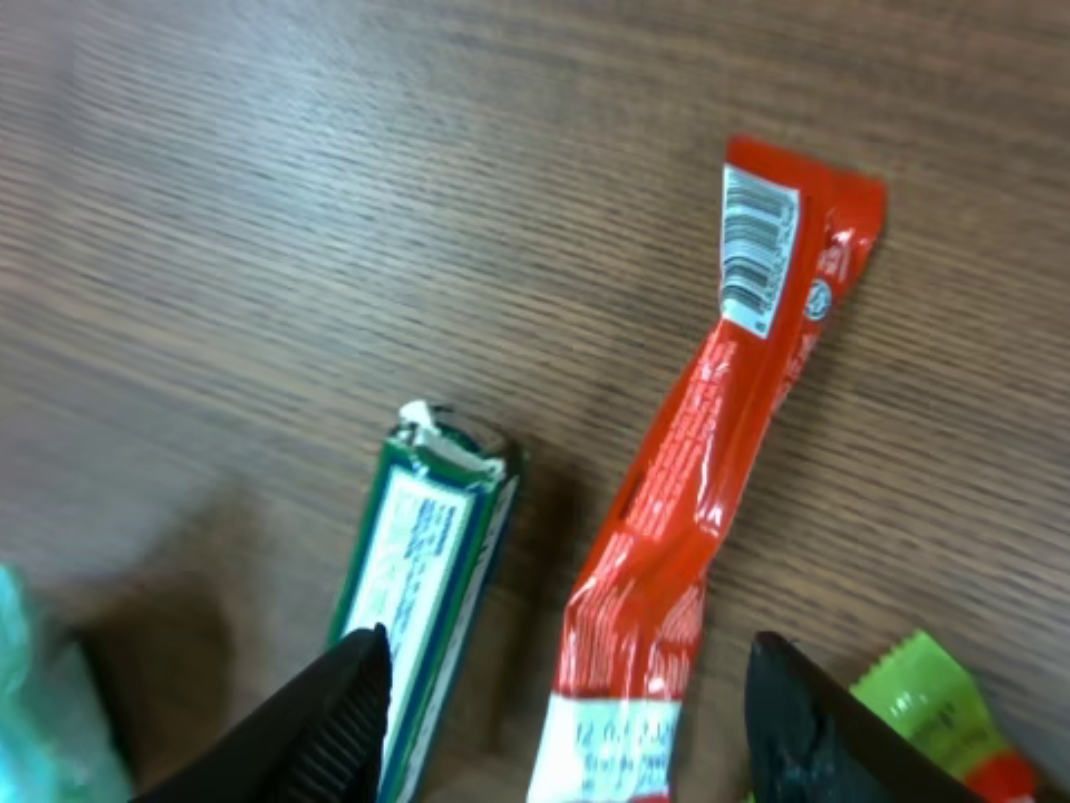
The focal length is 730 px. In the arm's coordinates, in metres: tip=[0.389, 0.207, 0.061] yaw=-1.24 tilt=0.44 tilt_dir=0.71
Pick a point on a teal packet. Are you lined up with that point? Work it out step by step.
Teal packet: at (451, 460)
Where the gripper would land: (607, 573)
Offset right in the image ≈ -0.028 m
Offset up in the image ≈ 0.022 m
Image right, in the arm's axes = (cos(yaw), sin(yaw)) = (cos(-1.24), sin(-1.24)) = (0.325, -0.946)
Image up, in the arm's axes = (-sin(yaw), cos(yaw)) = (0.946, 0.325)
Move = offset right * image right + offset up * image up = -0.028 * (0.325, -0.946) + 0.022 * (0.946, 0.325) = (0.012, 0.034) m
New position = tip + move = (0.389, 0.207) + (0.012, 0.034) = (0.401, 0.241) m
Distance to move = sqrt(0.012^2 + 0.034^2) = 0.036 m
Lined up (within 0.02 m)? 0.036 >= 0.02, so no
